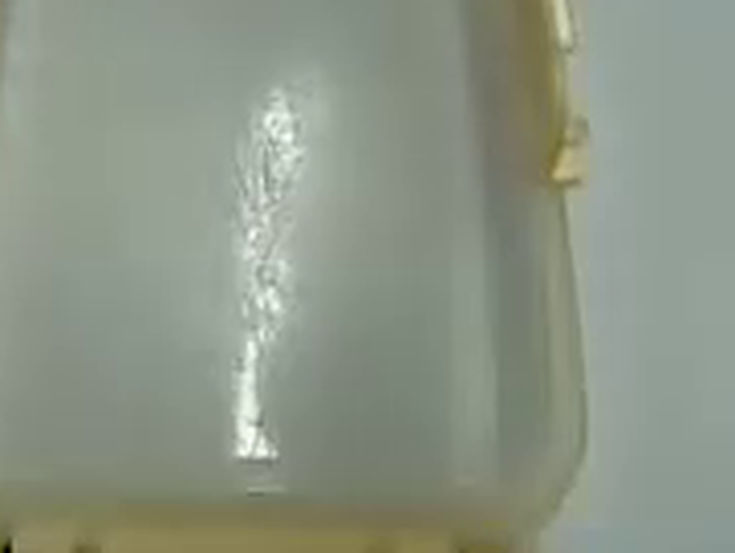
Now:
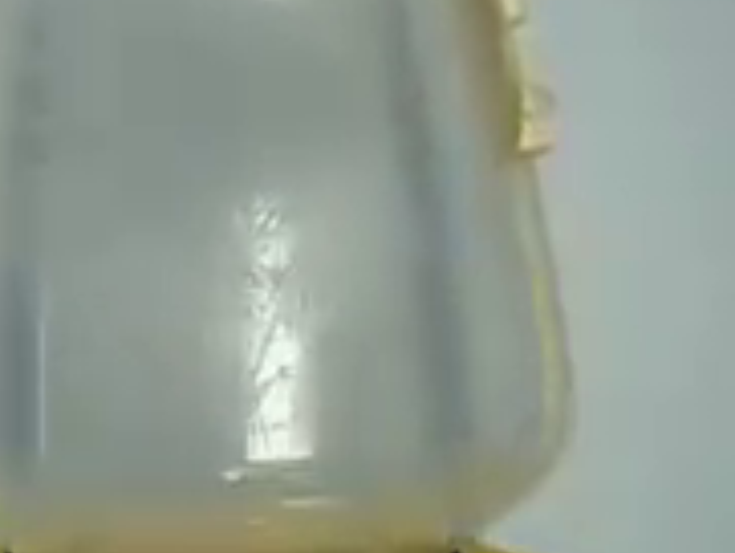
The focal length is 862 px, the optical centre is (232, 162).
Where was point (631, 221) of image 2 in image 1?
out of view
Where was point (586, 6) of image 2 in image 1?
out of view
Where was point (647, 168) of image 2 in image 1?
out of view
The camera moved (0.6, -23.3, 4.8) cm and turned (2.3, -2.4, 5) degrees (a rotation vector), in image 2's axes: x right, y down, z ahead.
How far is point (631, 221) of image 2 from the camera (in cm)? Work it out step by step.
In image 1: out of view, so can't triangulate
Estimated depth ≈ 20.6 cm
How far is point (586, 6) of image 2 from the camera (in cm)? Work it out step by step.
In image 1: out of view, so can't triangulate
Estimated depth ≈ 23.5 cm
